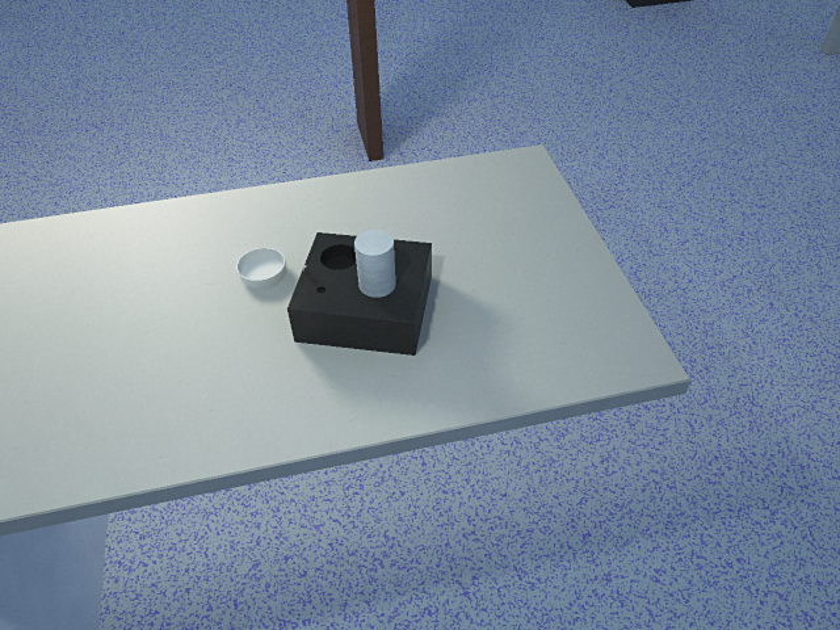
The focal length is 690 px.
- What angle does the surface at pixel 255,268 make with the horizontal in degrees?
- 1°
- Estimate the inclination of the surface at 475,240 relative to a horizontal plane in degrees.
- 0°
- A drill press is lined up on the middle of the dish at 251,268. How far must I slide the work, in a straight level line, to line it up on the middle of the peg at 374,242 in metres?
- 0.19 m
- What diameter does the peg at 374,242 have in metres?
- 0.05 m
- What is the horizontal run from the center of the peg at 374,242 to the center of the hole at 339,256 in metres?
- 0.07 m
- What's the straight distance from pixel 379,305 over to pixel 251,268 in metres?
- 0.23 m
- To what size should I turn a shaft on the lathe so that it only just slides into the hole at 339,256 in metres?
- 0.05 m
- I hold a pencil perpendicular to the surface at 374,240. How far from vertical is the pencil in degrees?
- 0°
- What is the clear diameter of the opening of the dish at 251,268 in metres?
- 0.06 m
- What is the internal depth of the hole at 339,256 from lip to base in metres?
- 0.02 m
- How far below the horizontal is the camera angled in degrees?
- 47°
